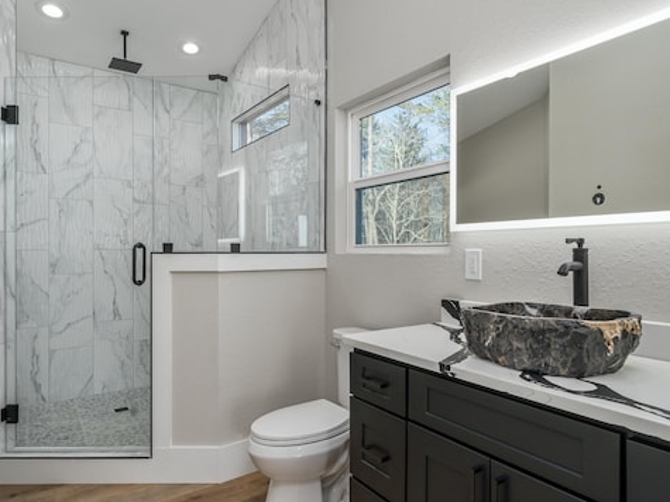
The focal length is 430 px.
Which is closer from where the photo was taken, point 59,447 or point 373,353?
point 373,353

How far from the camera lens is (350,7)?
2366 millimetres

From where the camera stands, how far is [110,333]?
118 inches

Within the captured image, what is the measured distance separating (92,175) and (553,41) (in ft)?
9.03

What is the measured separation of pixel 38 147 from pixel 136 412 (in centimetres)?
165

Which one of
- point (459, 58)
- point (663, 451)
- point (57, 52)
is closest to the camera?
point (663, 451)

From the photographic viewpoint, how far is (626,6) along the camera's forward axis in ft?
3.82

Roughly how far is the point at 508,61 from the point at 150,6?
105 inches

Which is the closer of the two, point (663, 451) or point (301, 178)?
point (663, 451)

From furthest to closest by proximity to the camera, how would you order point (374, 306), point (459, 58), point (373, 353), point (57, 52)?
1. point (57, 52)
2. point (374, 306)
3. point (459, 58)
4. point (373, 353)

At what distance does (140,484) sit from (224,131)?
1999 millimetres

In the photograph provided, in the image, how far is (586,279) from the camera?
3.94 feet

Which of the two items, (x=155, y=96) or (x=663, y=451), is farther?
(x=155, y=96)

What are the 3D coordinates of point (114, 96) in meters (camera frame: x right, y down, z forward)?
(-1.42, -1.00, 2.84)

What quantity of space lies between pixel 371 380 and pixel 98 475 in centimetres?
174

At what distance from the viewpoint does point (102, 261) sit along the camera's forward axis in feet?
9.63

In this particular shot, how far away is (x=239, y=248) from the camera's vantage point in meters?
2.33

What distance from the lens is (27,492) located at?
7.08ft

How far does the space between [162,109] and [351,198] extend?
1.37 m

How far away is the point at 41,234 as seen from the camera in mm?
2707

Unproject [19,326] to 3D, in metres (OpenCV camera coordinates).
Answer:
(-1.74, 0.42, 2.44)

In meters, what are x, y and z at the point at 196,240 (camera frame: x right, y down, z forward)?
(-0.78, -0.06, 2.46)

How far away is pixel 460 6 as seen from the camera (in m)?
1.66
